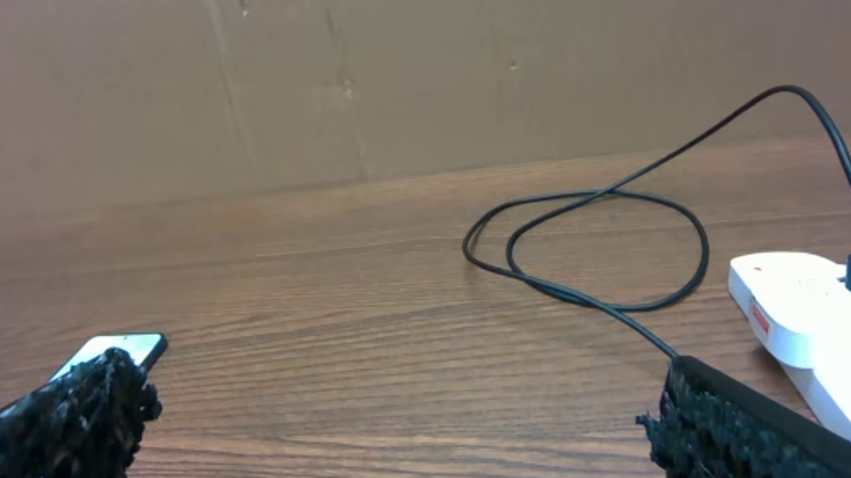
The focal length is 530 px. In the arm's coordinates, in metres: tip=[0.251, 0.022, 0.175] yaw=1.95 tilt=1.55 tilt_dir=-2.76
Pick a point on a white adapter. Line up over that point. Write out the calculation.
White adapter: pixel (842, 336)
Where the gripper would land: below the picture
Gap right in the picture ≈ 0.189 m
Gap up in the picture ≈ 0.128 m
Picture right, in the arm's axes = (cos(yaw), sin(yaw)) = (cos(1.95), sin(1.95)) = (-0.370, 0.929)
Picture up, in the arm's axes = (-sin(yaw), cos(yaw)) = (-0.929, -0.370)
Move = gap right × picture right + gap up × picture up = 0.189 × (-0.370, 0.929) + 0.128 × (-0.929, -0.370) = (-0.189, 0.128) m
Target = tip + move = (0.251, 0.022) + (-0.189, 0.128) = (0.062, 0.150) m
Length of the move = √((-0.189)² + 0.128²) = 0.228 m
Lined up before the move (within 0.02 m)? 0.228 ≥ 0.02, so no
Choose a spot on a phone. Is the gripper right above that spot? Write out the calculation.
Phone: pixel (145, 345)
Where the gripper would land: below the picture
Gap right in the picture ≈ -0.244 m
Gap up in the picture ≈ 0.249 m
Picture right, in the arm's axes = (cos(yaw), sin(yaw)) = (cos(1.95), sin(1.95)) = (-0.370, 0.929)
Picture up, in the arm's axes = (-sin(yaw), cos(yaw)) = (-0.929, -0.370)
Move = gap right × picture right + gap up × picture up = -0.244 × (-0.370, 0.929) + 0.249 × (-0.929, -0.370) = (-0.141, -0.319) m
Target = tip + move = (0.251, 0.022) + (-0.141, -0.319) = (0.110, -0.297) m
Length of the move = √((-0.141)² + (-0.319)²) = 0.349 m
Lined up (within 0.02 m)? 0.349 ≥ 0.02, so no
